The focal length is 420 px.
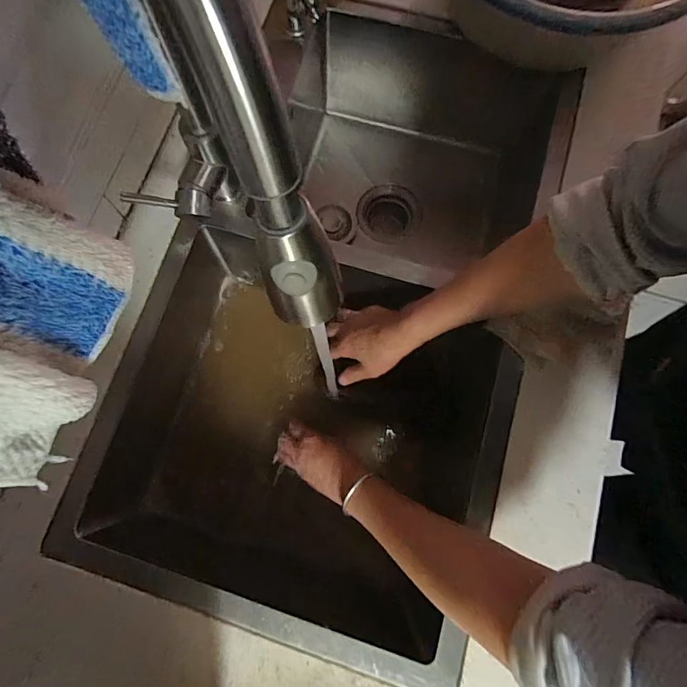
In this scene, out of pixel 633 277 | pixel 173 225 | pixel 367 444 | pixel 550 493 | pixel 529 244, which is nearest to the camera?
pixel 633 277

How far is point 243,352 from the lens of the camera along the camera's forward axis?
0.662 m

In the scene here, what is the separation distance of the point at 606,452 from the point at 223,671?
44.7cm

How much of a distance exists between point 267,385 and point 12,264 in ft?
1.683

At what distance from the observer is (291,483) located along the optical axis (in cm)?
62.7

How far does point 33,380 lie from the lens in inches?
6.83

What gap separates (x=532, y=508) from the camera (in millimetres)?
448

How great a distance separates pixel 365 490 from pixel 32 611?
0.370 meters

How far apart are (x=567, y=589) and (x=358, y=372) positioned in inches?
12.44

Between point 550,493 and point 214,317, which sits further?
point 214,317

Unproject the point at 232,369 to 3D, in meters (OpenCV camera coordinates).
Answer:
(-0.179, 0.041, 0.657)

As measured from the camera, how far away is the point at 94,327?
0.209 meters

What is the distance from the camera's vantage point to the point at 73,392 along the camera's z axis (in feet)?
0.631

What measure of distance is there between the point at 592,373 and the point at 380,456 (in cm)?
28.7

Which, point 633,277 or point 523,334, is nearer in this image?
point 633,277

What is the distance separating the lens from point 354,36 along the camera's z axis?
0.655 meters

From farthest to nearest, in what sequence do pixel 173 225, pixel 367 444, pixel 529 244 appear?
pixel 367 444
pixel 173 225
pixel 529 244

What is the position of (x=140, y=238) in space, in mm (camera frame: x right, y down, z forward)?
(-246, -127, 489)

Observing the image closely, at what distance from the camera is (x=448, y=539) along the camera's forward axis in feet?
1.242

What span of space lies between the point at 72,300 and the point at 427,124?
770 millimetres

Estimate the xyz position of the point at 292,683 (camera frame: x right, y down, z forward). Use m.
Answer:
(-0.051, 0.328, 0.402)

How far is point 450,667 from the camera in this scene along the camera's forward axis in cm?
40.8

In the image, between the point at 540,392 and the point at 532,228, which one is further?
the point at 540,392
